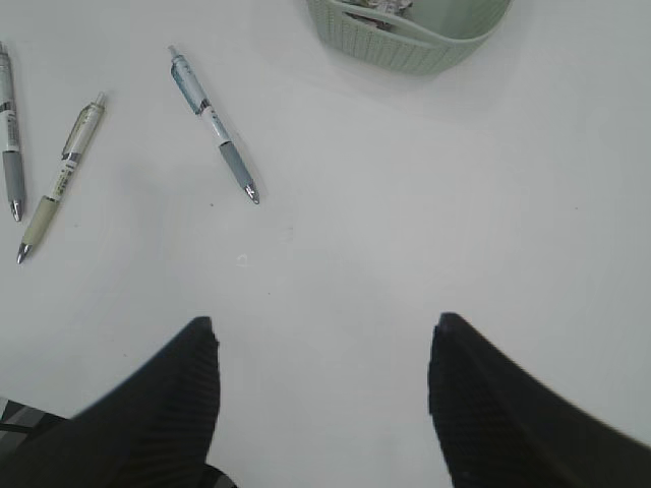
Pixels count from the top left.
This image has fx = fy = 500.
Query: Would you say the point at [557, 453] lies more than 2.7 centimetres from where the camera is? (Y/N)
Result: Y
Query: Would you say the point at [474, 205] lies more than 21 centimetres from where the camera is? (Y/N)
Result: Y
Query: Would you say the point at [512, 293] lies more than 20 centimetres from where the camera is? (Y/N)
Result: Y
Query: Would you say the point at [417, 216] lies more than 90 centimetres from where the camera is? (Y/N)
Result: N
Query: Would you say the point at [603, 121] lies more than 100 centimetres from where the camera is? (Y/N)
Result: N
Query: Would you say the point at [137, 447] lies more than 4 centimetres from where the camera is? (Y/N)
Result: Y
